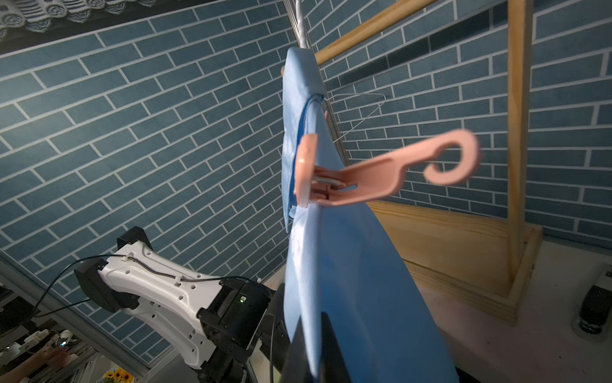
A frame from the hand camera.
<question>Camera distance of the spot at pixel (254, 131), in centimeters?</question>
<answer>77.7</answer>
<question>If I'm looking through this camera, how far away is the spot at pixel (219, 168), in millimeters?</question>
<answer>734</answer>
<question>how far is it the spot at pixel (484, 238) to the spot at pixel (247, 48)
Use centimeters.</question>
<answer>90.2</answer>
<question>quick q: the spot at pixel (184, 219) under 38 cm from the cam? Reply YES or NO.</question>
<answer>NO</answer>
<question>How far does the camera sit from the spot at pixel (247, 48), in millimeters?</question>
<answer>718</answer>
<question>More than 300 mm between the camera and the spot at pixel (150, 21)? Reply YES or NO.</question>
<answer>YES</answer>
